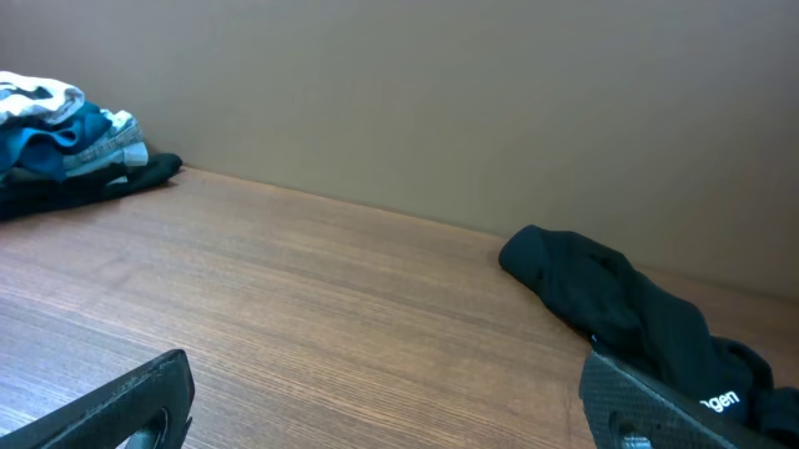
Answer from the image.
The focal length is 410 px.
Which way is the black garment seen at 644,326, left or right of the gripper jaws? Right
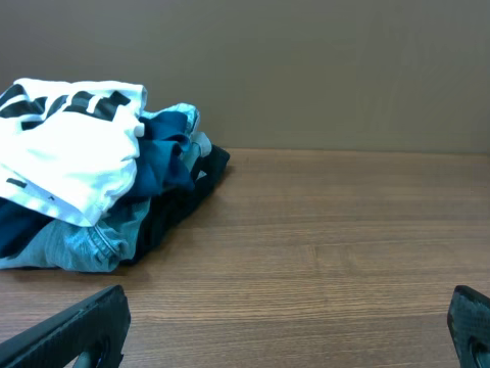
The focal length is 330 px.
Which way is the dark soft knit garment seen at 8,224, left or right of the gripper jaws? Left
